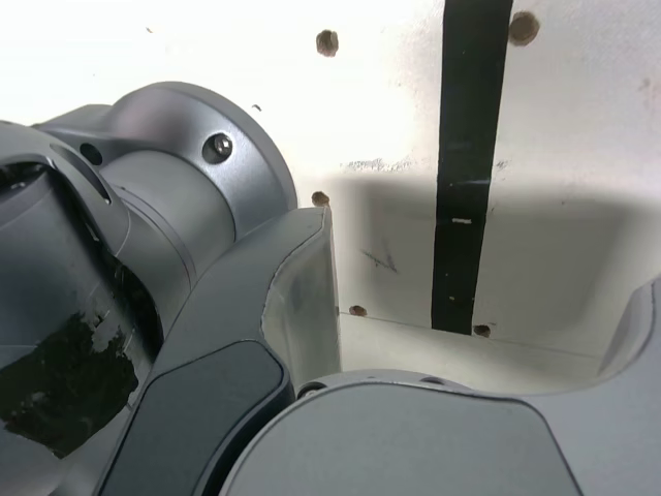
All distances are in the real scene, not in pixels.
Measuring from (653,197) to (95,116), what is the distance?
0.758 feet

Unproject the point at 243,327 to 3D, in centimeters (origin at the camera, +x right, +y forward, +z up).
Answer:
(-1.6, 7.8, -1.5)

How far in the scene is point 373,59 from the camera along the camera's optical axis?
5.57 inches

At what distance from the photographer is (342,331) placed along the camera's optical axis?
0.238 m

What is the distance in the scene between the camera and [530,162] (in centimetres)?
14.5

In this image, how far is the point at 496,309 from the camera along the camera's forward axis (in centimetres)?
19.0

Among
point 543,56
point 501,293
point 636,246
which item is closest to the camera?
point 543,56

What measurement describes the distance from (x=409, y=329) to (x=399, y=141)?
0.349 feet

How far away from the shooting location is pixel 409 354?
0.231m

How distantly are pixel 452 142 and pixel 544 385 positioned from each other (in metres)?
0.144

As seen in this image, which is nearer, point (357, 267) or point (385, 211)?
point (385, 211)

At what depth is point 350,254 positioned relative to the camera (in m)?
0.200

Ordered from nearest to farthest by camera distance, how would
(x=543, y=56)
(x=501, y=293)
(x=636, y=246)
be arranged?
1. (x=543, y=56)
2. (x=636, y=246)
3. (x=501, y=293)

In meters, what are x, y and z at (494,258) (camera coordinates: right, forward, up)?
(0.072, 0.174, -0.004)

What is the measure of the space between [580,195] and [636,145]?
0.023 metres

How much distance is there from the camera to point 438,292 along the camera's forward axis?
0.196 metres

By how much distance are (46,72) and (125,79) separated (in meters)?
0.048

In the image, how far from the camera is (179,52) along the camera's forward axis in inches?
6.49

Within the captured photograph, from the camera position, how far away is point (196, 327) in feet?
0.261

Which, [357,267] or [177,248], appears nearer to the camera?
[177,248]

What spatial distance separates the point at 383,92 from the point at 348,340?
14.7 centimetres

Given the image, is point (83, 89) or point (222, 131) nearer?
point (222, 131)

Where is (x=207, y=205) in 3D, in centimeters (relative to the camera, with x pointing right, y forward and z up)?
(-5.1, 17.1, 1.8)
